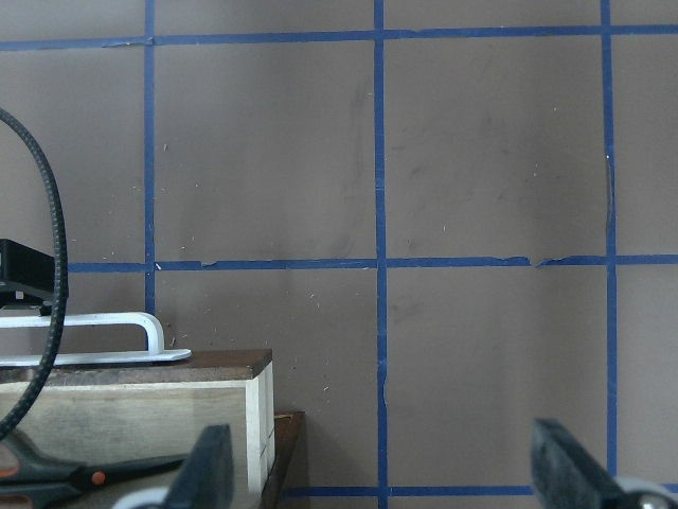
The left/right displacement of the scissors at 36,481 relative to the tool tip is 22.0 cm left.
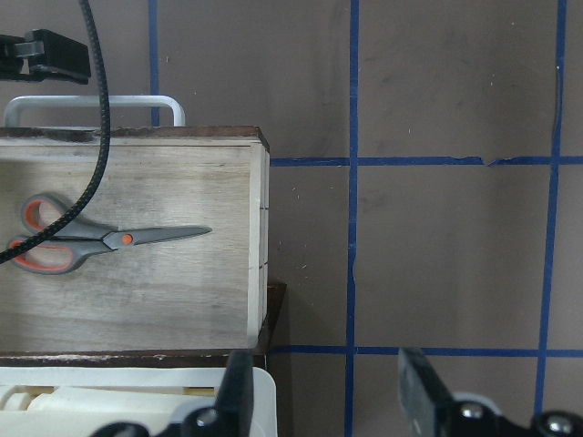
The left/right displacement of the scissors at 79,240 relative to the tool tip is 22.4 cm left.
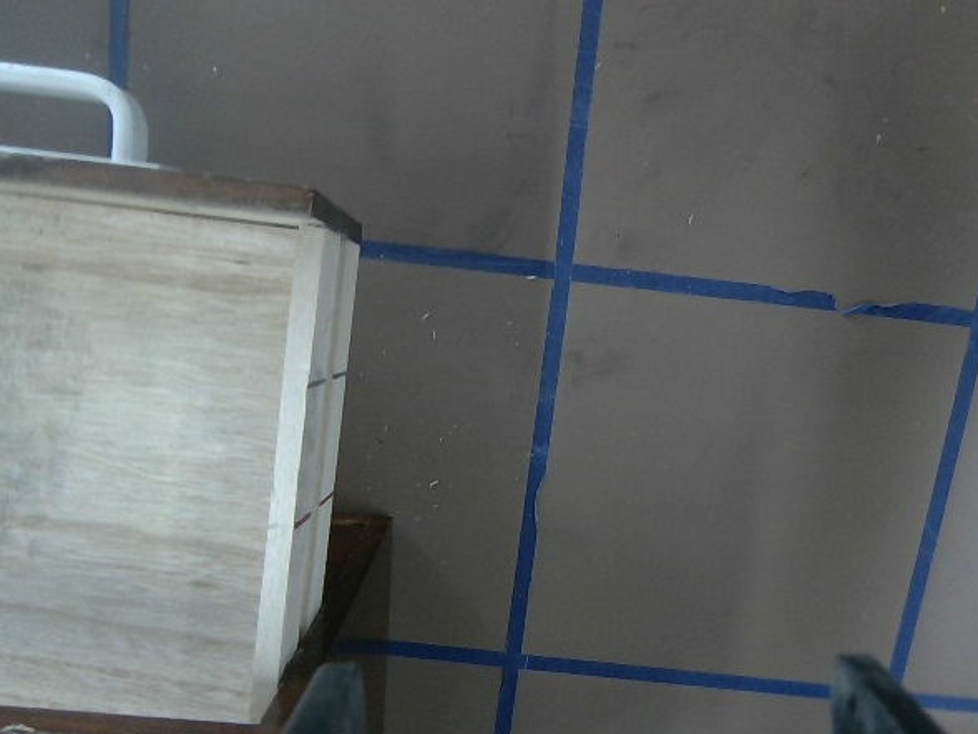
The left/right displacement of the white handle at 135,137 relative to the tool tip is 22.7 cm left.
